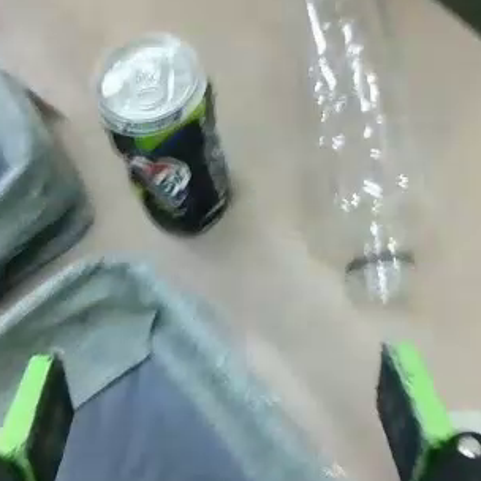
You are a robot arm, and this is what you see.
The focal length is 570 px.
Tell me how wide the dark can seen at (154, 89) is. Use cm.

5.3 centimetres

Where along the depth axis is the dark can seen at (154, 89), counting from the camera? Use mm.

270 millimetres

